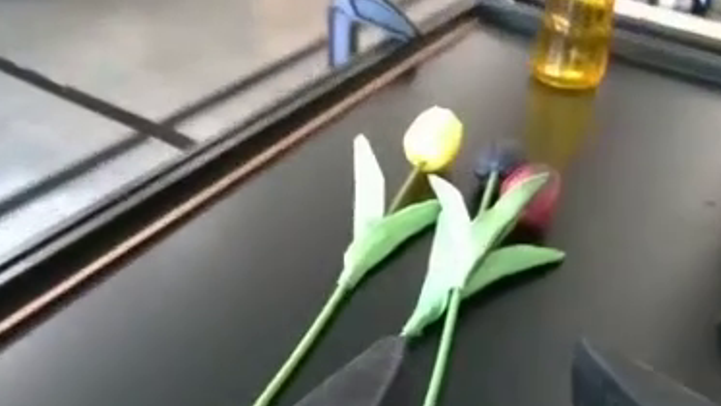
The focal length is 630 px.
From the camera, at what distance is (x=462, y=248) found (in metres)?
0.337

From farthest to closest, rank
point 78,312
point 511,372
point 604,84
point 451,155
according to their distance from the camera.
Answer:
point 604,84
point 451,155
point 78,312
point 511,372

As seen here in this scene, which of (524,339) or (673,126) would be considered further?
(673,126)

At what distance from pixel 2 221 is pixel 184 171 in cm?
159.6

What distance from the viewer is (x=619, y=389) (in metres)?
0.078

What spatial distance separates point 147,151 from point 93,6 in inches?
51.26

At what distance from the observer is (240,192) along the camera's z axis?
1.372 ft

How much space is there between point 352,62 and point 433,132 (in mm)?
148

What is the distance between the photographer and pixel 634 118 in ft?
1.665

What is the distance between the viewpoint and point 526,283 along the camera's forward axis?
0.346 metres

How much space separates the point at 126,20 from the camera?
2.918 meters

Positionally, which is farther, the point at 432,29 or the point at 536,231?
the point at 432,29

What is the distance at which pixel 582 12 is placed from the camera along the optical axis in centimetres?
51.4

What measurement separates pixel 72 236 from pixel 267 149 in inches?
5.71

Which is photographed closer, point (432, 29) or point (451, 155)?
point (451, 155)

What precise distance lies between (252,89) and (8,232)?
99.8cm

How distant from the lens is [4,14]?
2913mm

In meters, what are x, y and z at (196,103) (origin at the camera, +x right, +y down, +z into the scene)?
(-0.567, -0.345, 2.337)

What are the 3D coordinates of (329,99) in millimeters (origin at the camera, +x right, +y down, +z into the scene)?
(-22, -80, 506)

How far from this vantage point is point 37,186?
6.242 ft

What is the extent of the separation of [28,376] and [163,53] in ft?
8.289

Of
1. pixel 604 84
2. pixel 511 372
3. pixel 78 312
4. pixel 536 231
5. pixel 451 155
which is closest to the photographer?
pixel 511 372

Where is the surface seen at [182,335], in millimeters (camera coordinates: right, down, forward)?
(-87, 66, 319)
